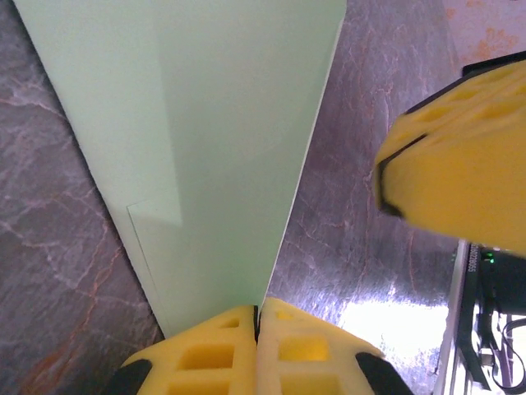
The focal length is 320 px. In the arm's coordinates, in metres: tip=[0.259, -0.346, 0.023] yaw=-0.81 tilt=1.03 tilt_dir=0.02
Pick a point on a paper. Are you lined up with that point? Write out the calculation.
Paper: at (191, 98)
Going straight down, the gripper lands at: (237, 315)
Offset right in the image ≈ -0.023 m
Offset up in the image ≈ 0.065 m
Image right, in the arm's axes = (cos(yaw), sin(yaw)) = (cos(-0.81), sin(-0.81)) = (0.689, -0.724)
Image up, in the arm's axes = (-sin(yaw), cos(yaw)) = (0.724, 0.689)
Move = offset right · image right + offset up · image up = -0.023 · (0.689, -0.724) + 0.065 · (0.724, 0.689) = (0.031, 0.061) m
Goal = tip + move = (0.259, -0.346) + (0.031, 0.061) = (0.290, -0.285) m
Distance to move = √(0.031² + 0.061²) = 0.068 m
Lined up (within 0.02 m)? 0.068 ≥ 0.02, so no
